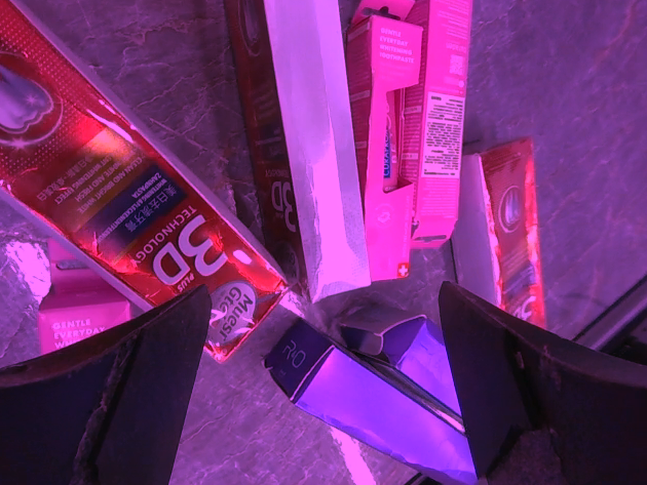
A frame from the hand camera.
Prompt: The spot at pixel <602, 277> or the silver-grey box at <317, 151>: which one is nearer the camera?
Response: silver-grey box at <317, 151>

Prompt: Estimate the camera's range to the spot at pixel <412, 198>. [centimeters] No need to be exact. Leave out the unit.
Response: 26

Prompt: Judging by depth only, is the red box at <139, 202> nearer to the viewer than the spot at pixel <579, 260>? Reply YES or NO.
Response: YES

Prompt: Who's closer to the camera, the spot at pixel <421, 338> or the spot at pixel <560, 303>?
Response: spot at pixel <421, 338>

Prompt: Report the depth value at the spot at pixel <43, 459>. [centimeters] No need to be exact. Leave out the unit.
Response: 6

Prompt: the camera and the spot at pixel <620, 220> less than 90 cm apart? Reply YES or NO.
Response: YES

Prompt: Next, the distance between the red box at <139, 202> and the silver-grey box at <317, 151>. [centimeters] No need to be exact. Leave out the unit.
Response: 9

